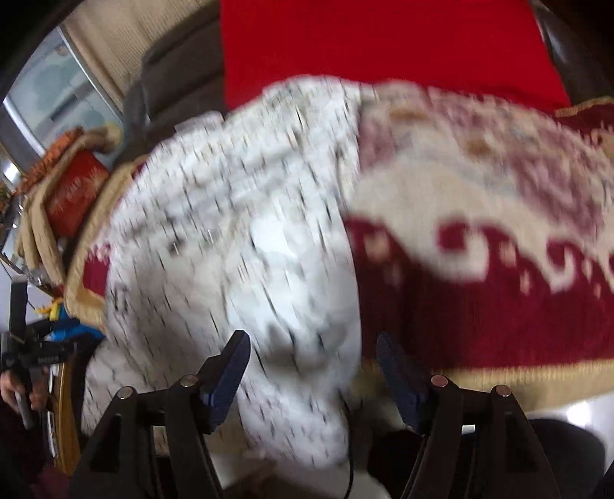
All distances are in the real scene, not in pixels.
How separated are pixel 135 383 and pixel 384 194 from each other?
310mm

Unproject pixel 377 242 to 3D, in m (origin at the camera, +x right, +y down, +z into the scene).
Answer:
(0.046, -0.020, 0.158)

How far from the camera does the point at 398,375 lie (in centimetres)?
7.7

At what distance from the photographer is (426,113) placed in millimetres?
201

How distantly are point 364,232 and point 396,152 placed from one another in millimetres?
92

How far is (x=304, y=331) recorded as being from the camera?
6.00 inches

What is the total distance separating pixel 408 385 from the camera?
0.226 feet

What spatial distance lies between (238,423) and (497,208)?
26.0 cm

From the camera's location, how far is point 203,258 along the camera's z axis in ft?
0.660

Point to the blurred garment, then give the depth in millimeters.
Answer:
(238,246), 189 millimeters

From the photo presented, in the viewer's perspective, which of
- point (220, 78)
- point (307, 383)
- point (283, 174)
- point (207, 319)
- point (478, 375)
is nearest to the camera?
point (478, 375)

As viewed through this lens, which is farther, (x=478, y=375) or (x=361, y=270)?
(x=361, y=270)

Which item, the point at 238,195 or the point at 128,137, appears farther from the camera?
the point at 128,137

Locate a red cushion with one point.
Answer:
(365, 46)

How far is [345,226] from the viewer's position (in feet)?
0.564

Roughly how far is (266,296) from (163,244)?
16.6 centimetres

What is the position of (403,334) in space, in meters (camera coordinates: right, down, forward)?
(0.056, 0.038, 0.130)

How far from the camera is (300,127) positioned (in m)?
0.271

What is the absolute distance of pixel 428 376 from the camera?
2.83 inches
